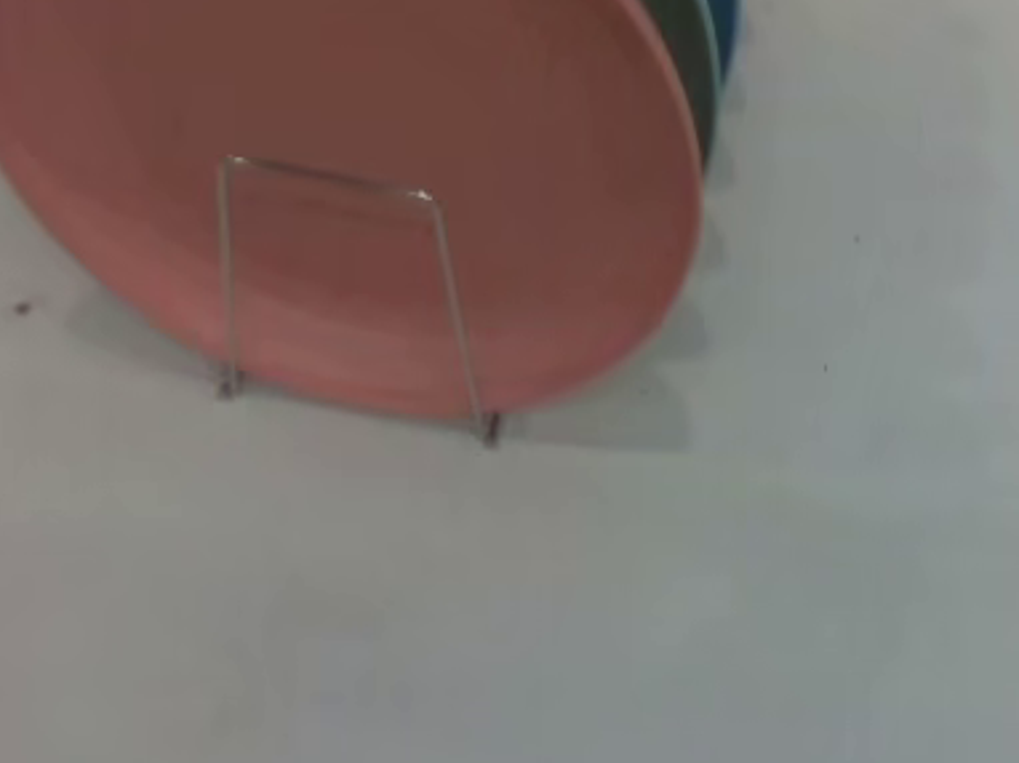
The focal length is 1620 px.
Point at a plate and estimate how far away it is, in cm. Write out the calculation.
Pixel: (398, 62)
Opposite edges: (4, 172), (702, 172)
Apparent span = 702 - 4 = 698 px
Real span ~ 19.9 cm
Depth = focal length * real span / apparent span = 1620 * 19.9 / 698 = 46.2 cm
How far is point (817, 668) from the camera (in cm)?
47.7
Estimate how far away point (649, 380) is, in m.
0.53
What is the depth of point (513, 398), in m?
0.50
